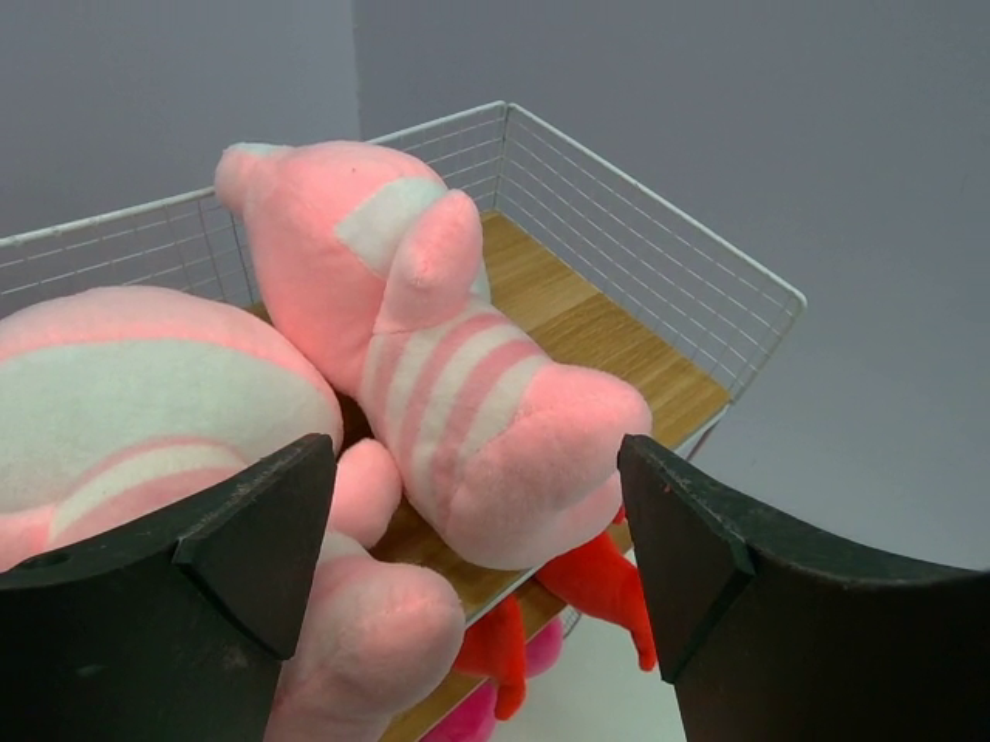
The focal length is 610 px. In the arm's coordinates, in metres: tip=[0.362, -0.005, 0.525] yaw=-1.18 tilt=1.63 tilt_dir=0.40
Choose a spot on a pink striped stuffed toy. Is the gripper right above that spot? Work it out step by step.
Pink striped stuffed toy: at (143, 393)
Spot straight below the gripper: (413, 717)
Gap right in the image ≈ -0.089 m
Gap up in the image ≈ 0.019 m
Image right, in the arm's axes = (cos(yaw), sin(yaw)) = (cos(-1.18), sin(-1.18)) = (0.381, -0.925)
Image up, in the arm's axes = (-sin(yaw), cos(yaw)) = (0.925, 0.381)
Move = gap right × image right + gap up × image up = -0.089 × (0.381, -0.925) + 0.019 × (0.925, 0.381) = (-0.016, 0.090) m
Target = tip + move = (0.362, -0.005) + (-0.016, 0.090) = (0.346, 0.085) m
Length of the move = √((-0.016)² + 0.090²) = 0.091 m
Lined up (within 0.02 m)? 0.091 ≥ 0.02, so no
